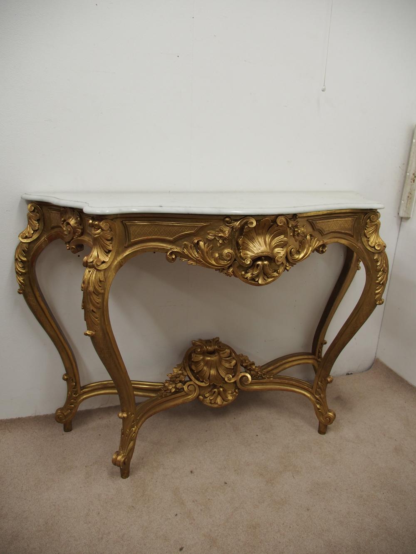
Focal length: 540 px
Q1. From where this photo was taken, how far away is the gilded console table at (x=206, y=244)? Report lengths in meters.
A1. 1.74 meters

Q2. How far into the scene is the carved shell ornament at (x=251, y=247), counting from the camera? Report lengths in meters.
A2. 1.74 meters

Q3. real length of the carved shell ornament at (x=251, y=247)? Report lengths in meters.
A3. 0.51 meters

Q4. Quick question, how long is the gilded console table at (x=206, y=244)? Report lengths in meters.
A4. 1.23 meters

